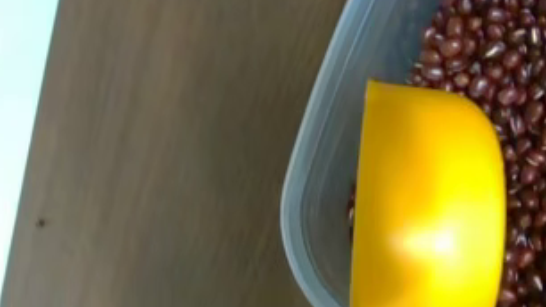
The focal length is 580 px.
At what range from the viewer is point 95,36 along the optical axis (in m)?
0.41

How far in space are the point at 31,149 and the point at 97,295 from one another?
0.435ft

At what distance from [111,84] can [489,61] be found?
28.5 cm

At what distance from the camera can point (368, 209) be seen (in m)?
0.11

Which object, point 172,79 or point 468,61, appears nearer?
point 468,61

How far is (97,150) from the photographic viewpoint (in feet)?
1.39

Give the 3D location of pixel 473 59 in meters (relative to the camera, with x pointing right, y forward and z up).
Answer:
(0.068, 0.189, 0.032)

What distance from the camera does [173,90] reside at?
361mm

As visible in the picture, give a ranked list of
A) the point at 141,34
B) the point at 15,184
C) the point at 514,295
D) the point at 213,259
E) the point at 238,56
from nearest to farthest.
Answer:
the point at 514,295 < the point at 238,56 < the point at 213,259 < the point at 141,34 < the point at 15,184

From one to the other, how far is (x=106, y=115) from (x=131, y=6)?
0.08 metres

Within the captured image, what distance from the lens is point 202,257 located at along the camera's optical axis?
358 mm

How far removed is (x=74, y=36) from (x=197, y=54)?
0.432 ft

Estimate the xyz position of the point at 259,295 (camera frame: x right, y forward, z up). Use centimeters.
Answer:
(-0.7, 32.8, -7.9)

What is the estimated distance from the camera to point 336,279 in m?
0.20

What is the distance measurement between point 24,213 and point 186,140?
220 millimetres

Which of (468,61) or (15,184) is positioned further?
(15,184)

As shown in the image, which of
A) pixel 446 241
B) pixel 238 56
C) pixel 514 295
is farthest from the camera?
pixel 238 56

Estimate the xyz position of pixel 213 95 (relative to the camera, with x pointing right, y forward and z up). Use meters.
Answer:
(-0.033, 0.338, 0.033)

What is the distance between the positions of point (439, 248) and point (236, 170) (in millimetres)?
232

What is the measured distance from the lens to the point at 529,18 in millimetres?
178

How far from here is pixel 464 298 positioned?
10.7cm

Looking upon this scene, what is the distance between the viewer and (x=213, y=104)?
33.9 cm

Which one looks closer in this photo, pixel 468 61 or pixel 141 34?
pixel 468 61
